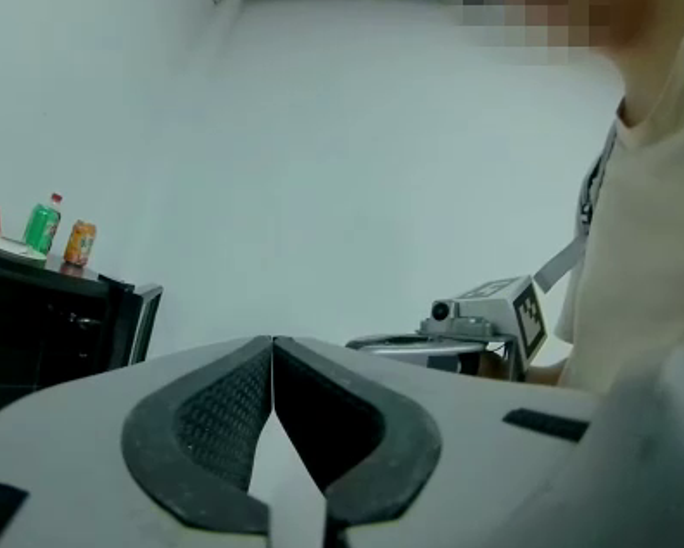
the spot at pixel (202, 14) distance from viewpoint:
80.8 centimeters.
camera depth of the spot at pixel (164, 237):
79.7 centimeters.
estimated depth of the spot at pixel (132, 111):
65.2 centimeters.
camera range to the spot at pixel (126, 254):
77.0 centimeters.
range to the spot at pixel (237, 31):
91.9 centimeters.
